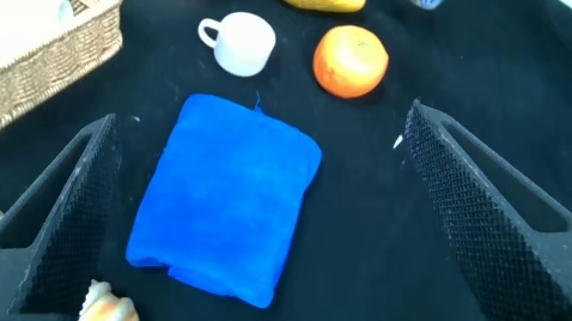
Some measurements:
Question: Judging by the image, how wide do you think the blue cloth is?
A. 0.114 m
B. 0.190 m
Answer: A

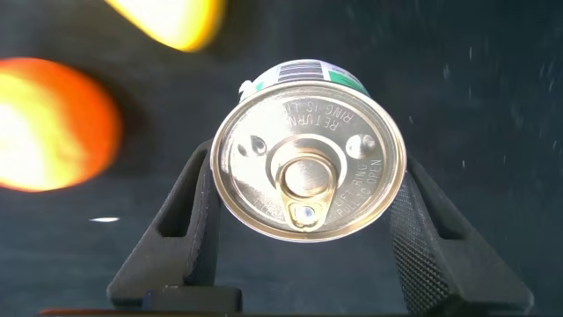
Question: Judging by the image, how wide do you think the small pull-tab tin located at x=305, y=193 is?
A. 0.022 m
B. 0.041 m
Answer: A

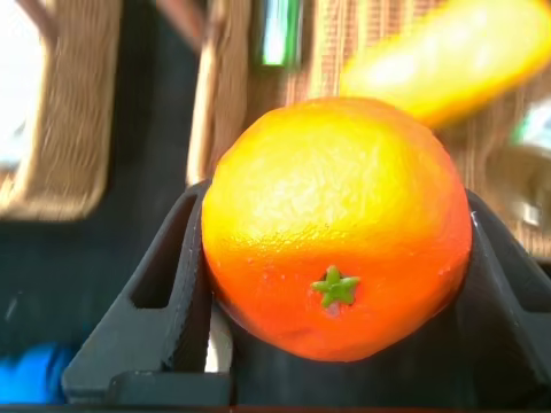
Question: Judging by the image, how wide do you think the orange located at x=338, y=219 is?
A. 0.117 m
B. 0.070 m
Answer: B

